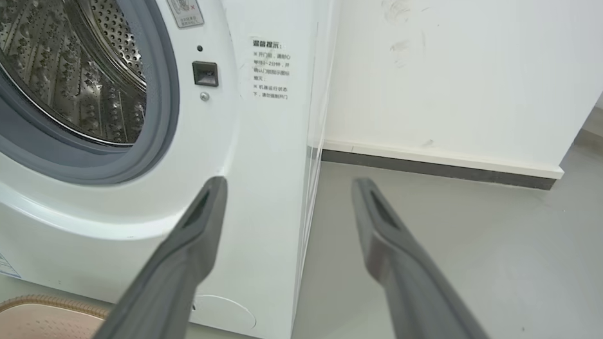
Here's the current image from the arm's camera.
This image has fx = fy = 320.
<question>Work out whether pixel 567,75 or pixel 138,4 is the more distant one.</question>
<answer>pixel 567,75</answer>
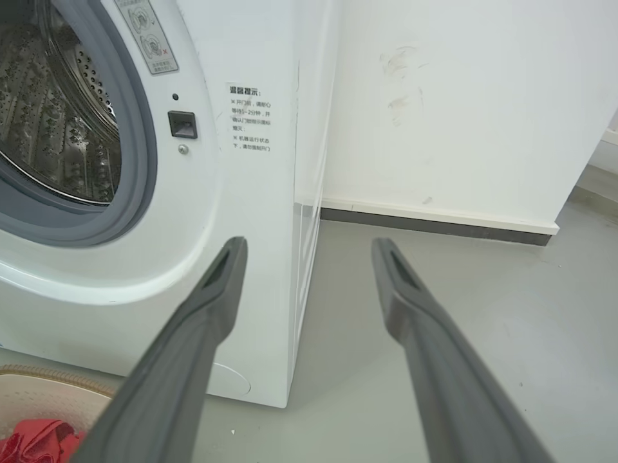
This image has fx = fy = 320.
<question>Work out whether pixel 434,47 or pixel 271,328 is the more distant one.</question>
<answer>pixel 434,47</answer>
